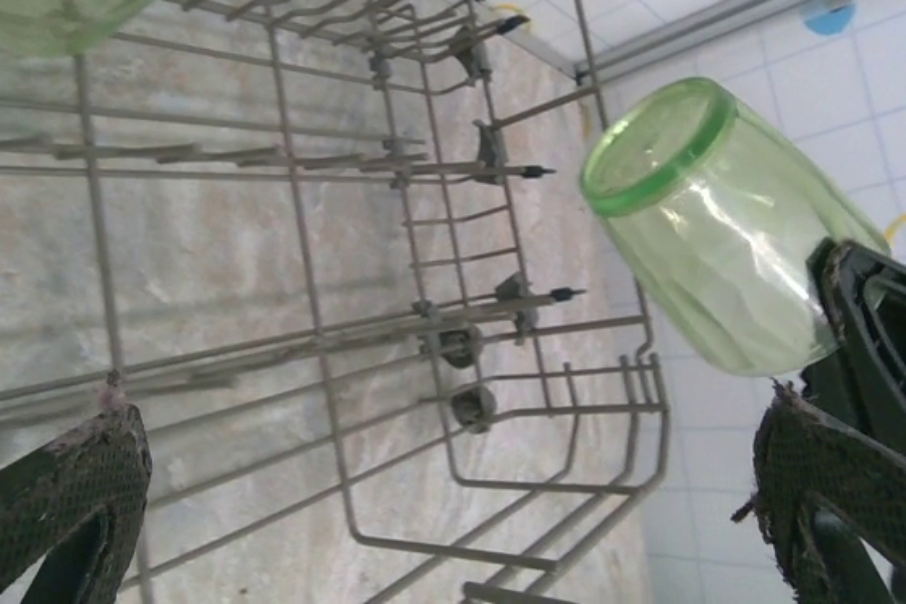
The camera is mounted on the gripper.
The sideways direction that takes the gripper away from the shorter green tumbler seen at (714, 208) is left.
The rack seen at (402, 360) is the target; the vertical direction the shorter green tumbler needs to travel in the image is down.
To reach the shorter green tumbler, the rack seen at (402, 360) would have to move horizontally in the image, toward the right.
